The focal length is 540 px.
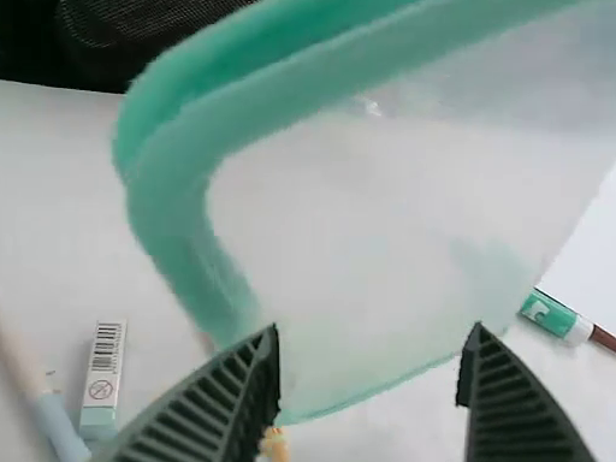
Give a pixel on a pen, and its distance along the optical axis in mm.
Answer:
(569, 324), 334 mm

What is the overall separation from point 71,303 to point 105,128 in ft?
0.54

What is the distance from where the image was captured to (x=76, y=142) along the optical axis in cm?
39.3

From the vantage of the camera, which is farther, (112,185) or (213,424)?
(112,185)

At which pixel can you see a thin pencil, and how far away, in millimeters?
[16, 373], 264 millimeters

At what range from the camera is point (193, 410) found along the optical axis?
0.314 feet

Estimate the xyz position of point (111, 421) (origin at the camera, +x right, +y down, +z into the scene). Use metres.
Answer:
(-0.090, 0.087, 0.250)

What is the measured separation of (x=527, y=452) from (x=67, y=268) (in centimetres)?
28.6

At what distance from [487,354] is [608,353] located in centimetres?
27.4

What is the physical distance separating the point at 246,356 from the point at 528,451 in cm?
5.7

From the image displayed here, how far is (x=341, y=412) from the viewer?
269mm

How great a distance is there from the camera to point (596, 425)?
0.30 m

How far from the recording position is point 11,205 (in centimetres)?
34.1

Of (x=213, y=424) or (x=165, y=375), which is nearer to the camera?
(x=213, y=424)

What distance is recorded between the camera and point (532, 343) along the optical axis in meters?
0.33

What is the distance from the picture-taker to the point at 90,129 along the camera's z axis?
406 millimetres

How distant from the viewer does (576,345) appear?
0.34 meters

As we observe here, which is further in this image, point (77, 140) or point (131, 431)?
point (77, 140)

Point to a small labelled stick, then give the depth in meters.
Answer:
(101, 371), 0.263 meters

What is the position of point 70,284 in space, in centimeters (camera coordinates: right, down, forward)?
(-13.3, 3.0, 30.6)
